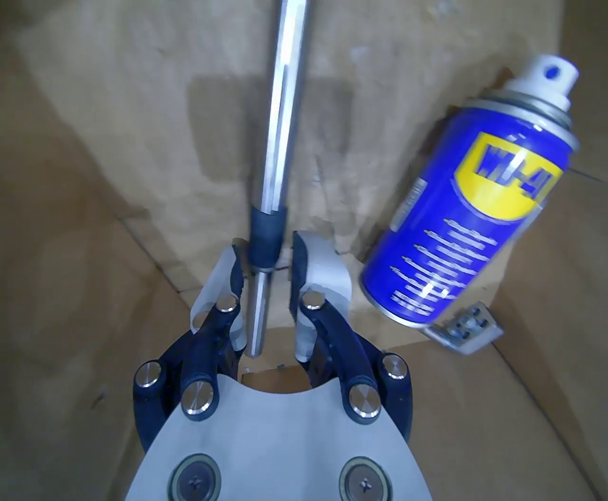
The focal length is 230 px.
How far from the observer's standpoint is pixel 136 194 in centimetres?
11.9

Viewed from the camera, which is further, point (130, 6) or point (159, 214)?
point (159, 214)

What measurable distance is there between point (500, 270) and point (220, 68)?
20.0cm

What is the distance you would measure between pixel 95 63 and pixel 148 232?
0.269 ft

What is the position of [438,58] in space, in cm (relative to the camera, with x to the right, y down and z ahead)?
(6.1, -7.8, 8.8)

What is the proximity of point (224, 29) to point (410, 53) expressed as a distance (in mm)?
75

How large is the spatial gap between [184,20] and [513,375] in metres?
0.279

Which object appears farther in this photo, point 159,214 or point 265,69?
point 159,214

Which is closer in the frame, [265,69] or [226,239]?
[265,69]

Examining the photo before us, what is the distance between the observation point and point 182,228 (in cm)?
13.2

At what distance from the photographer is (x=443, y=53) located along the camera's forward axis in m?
0.087

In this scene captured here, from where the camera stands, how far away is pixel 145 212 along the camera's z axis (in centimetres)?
12.5

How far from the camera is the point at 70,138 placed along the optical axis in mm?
101

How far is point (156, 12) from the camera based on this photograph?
79 mm

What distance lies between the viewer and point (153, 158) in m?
0.109

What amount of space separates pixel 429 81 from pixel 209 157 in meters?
0.107

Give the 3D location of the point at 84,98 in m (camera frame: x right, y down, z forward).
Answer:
(-0.090, -0.063, 0.092)

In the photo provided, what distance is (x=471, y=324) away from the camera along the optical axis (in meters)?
0.154

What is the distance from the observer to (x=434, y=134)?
10.7 cm

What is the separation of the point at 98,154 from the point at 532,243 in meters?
0.235

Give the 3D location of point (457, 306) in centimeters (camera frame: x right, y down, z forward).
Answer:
(12.4, 4.8, 16.5)
